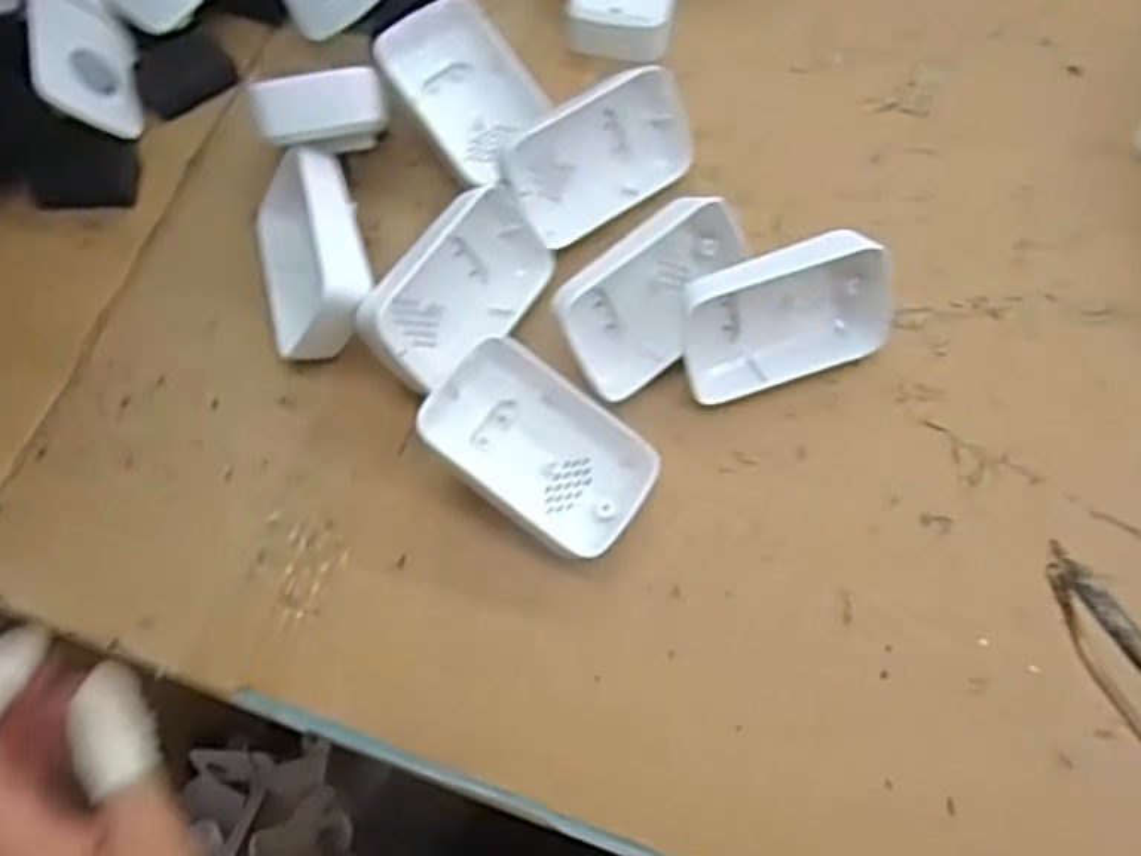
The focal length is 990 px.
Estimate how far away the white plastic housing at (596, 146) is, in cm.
49.4
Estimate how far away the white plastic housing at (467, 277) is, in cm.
46.4
